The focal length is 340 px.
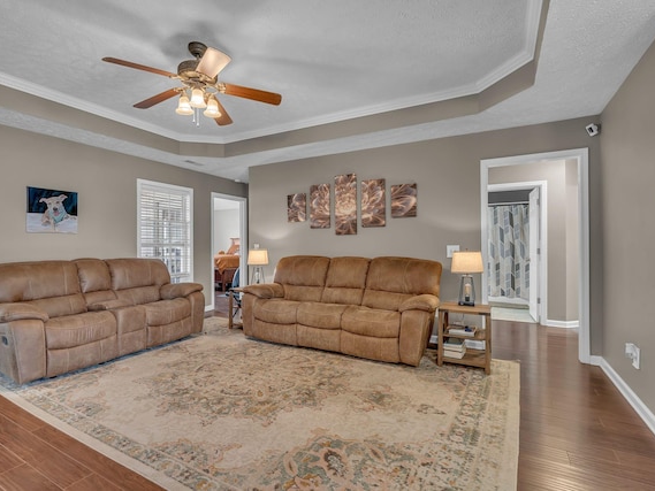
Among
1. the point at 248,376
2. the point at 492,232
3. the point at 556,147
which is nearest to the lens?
the point at 248,376

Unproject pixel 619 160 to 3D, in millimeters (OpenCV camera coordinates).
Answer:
(2470, -720, 2966)

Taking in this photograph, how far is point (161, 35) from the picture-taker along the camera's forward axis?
255 centimetres

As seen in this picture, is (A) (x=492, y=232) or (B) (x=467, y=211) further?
(A) (x=492, y=232)

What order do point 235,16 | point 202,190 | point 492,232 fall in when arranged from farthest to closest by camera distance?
1. point 492,232
2. point 202,190
3. point 235,16

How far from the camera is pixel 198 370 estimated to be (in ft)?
10.6

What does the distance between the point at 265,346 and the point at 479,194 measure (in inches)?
122

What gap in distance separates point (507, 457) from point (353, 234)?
3249 millimetres

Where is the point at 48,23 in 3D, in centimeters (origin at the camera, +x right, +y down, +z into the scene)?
(-200, -159, 239)

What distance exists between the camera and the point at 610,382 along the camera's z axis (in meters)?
3.07

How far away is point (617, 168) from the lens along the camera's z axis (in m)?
3.02

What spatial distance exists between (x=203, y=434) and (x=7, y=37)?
327 cm

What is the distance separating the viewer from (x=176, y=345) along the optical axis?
13.4 ft

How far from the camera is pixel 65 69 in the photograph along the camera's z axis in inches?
119

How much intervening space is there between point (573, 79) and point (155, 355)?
4.71 meters

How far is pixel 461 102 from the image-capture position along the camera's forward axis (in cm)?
360

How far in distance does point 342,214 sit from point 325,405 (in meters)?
2.88

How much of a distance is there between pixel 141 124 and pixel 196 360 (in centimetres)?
311

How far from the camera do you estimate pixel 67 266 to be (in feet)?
12.6

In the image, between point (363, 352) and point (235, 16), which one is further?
point (363, 352)

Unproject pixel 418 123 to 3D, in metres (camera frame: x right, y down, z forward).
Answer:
(1.00, -1.35, 3.83)

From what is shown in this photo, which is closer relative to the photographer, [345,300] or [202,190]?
[345,300]

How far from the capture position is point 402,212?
14.8 feet
